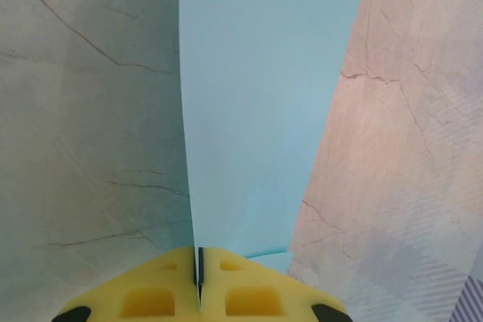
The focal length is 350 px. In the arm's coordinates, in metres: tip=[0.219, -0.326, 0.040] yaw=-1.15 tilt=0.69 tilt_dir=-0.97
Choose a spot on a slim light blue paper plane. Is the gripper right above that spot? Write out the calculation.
Slim light blue paper plane: pixel (268, 12)
Spot straight below the gripper: (153, 229)
Error right in the picture: about 0.047 m
Error up in the picture: about 0.063 m
Picture right, in the arm's axes = (cos(yaw), sin(yaw)) = (cos(-1.15), sin(-1.15)) = (0.408, -0.913)
Picture up, in the arm's axes = (-sin(yaw), cos(yaw)) = (0.913, 0.408)
Move = error right * picture right + error up * picture up = 0.047 * (0.408, -0.913) + 0.063 * (0.913, 0.408) = (0.077, -0.017) m
Goal = tip + move = (0.219, -0.326) + (0.077, -0.017) = (0.296, -0.343) m
Distance to move = sqrt(0.077^2 + (-0.017)^2) = 0.079 m
Lined up (within 0.02 m)? 0.079 >= 0.02, so no
